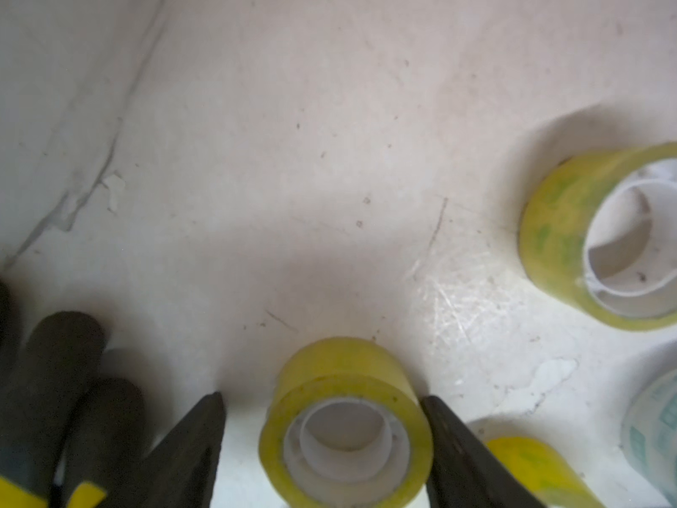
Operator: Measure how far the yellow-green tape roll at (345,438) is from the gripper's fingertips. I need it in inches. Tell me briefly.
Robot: Around 0.5 inches, I'd say.
